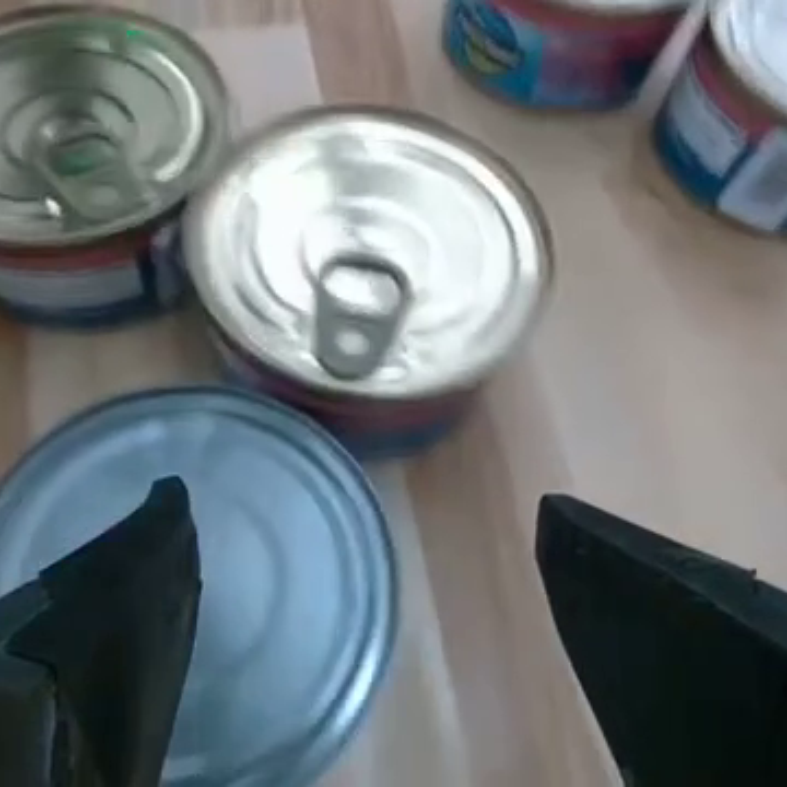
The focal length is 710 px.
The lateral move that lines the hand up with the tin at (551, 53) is 7 cm to the right.
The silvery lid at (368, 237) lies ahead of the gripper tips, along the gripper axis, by 7 cm.
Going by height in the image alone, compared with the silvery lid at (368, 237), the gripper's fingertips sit lower.
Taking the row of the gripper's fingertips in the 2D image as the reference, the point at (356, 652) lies below it.
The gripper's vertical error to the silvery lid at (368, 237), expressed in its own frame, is 3 cm up.
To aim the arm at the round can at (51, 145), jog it 8 cm to the left and 5 cm up.
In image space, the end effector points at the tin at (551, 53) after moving up.
